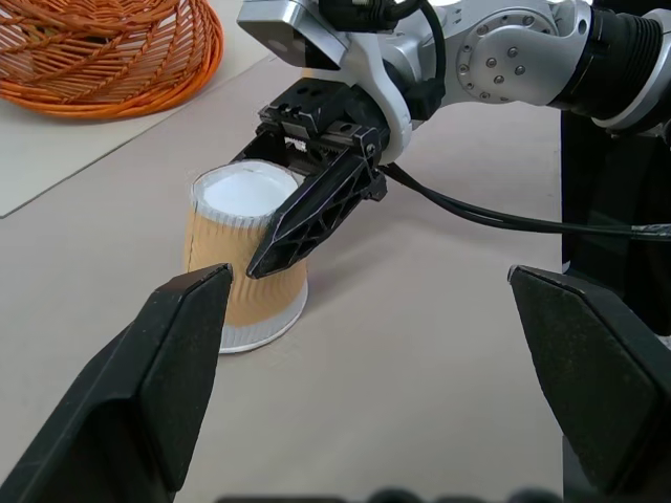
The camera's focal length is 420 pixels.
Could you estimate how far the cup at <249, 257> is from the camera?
187mm

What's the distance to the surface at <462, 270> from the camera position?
281mm

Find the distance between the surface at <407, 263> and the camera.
283mm

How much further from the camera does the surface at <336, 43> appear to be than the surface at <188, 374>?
120mm

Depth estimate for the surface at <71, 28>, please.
356mm

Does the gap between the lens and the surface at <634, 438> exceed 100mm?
No

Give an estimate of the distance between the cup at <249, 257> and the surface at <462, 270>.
157mm

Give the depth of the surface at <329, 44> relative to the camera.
191mm

